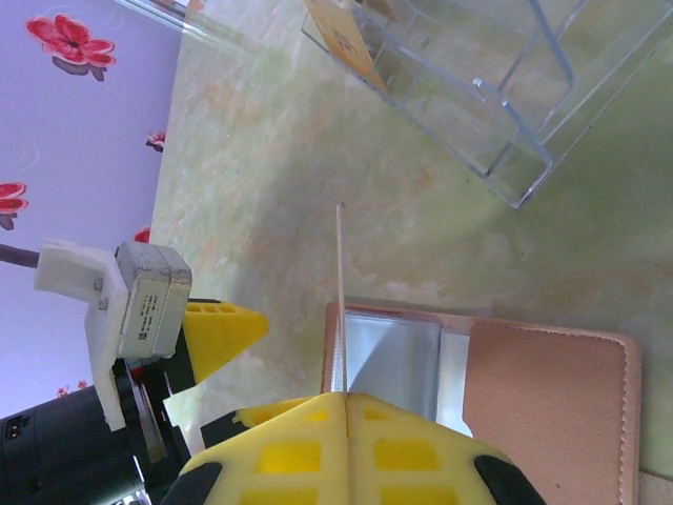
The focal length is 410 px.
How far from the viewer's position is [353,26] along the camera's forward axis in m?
0.194

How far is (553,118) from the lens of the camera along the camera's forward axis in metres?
0.164

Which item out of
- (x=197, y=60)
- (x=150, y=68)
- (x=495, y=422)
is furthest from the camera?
(x=150, y=68)

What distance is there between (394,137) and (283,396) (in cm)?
18.7

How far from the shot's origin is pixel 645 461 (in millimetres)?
125

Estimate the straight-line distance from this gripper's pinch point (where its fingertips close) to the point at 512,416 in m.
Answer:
0.093

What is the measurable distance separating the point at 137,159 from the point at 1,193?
0.649 ft

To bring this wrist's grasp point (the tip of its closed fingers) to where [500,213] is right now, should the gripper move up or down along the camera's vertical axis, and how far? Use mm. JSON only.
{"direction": "up", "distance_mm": 54}

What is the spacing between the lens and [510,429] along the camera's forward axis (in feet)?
0.509

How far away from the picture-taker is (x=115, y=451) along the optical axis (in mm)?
179

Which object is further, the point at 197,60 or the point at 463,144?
the point at 197,60

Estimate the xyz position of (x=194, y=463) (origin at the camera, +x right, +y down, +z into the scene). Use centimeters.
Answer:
(-2.3, 3.3, 6.4)

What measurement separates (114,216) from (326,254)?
55.9 cm

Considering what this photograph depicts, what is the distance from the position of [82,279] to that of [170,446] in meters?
0.083

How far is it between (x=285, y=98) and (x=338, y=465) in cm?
33.4

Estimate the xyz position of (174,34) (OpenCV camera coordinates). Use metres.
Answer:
(-0.302, -0.399, 0.739)

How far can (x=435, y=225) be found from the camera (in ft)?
0.665

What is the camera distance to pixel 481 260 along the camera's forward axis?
0.591ft

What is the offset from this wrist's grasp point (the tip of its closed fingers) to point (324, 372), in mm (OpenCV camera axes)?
(-11, 37, 160)

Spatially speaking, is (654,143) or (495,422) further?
(495,422)

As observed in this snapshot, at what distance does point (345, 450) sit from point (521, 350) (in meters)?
0.115

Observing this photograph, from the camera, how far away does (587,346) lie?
0.142m

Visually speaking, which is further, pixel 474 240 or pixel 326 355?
pixel 326 355

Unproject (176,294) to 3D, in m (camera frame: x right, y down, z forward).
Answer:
(-0.068, 0.017, 0.170)

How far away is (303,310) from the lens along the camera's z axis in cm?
28.1

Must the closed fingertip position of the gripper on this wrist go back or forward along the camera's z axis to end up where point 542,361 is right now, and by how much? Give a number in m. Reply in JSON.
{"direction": "forward", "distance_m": 0.059}

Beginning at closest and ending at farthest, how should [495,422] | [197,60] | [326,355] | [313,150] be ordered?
[495,422] < [326,355] < [313,150] < [197,60]
